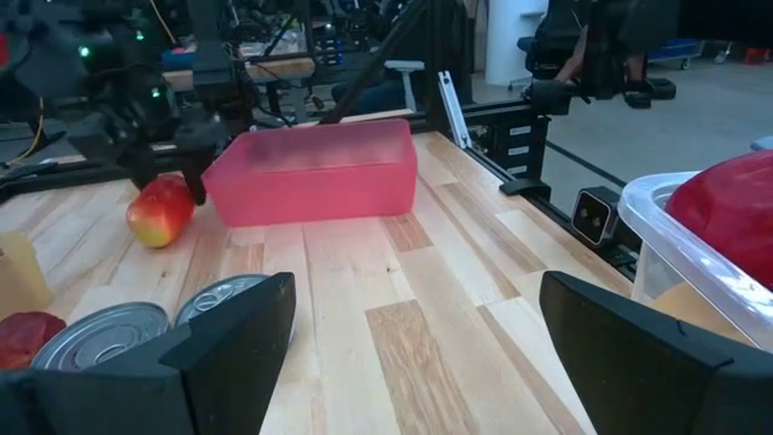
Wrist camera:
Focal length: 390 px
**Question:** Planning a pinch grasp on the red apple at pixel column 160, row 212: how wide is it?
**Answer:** 7.8 cm

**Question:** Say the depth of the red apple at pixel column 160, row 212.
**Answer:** 42.8 cm

